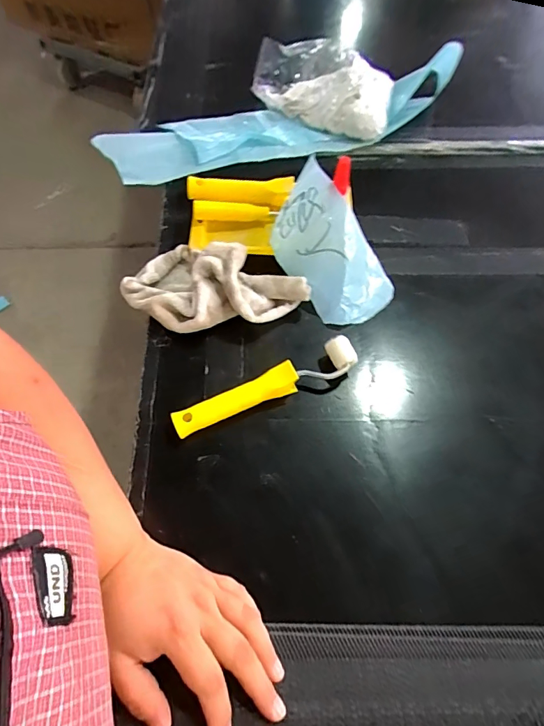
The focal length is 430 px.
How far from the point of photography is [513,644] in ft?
1.125

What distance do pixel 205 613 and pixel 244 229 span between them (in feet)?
1.376

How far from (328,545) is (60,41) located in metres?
2.132

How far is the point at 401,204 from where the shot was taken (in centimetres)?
65.6

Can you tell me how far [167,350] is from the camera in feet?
1.583

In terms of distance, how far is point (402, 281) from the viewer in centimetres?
53.2

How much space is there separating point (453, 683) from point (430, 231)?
1.608ft

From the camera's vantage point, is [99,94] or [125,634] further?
[99,94]

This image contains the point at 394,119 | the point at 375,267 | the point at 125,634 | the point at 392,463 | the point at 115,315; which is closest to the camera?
the point at 125,634

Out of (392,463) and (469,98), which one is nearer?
(392,463)

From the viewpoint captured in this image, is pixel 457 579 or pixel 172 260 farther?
pixel 172 260

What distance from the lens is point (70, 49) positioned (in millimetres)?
1683

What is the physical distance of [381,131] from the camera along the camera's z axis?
0.622m

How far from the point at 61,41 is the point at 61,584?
2.117 meters

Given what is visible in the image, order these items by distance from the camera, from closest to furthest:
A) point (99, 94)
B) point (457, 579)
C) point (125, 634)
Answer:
1. point (125, 634)
2. point (457, 579)
3. point (99, 94)

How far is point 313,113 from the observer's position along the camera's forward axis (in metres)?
0.649

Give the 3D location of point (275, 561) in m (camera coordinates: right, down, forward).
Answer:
(0.003, 0.180, 0.387)

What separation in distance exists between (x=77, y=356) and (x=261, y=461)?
4.510ft

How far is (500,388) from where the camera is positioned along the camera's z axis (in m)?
0.470

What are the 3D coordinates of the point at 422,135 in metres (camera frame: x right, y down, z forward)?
(0.233, -0.352, 0.662)

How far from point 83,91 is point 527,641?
2.281m

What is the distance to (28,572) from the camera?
0.207 m

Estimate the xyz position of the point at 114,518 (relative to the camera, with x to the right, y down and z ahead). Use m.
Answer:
(-0.130, 0.128, 0.352)
